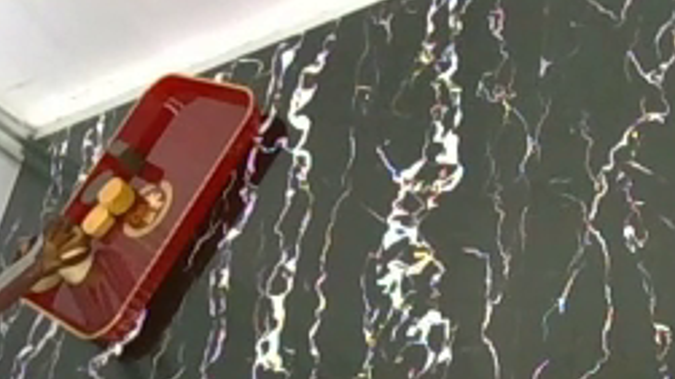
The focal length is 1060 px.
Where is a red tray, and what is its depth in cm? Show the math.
Pixel: (181, 146)
Endpoints: (65, 325), (216, 84)
Size in the image = √((216 - 65)² + (325 - 84)²) = 284 px
Physical size ≈ 23.9 cm
Depth = focal length · physical size / size in the image = 1060 · 23.9 / 284 = 89.2 cm
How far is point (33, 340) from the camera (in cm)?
89.0
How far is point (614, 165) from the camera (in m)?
0.635
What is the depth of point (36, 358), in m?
0.876
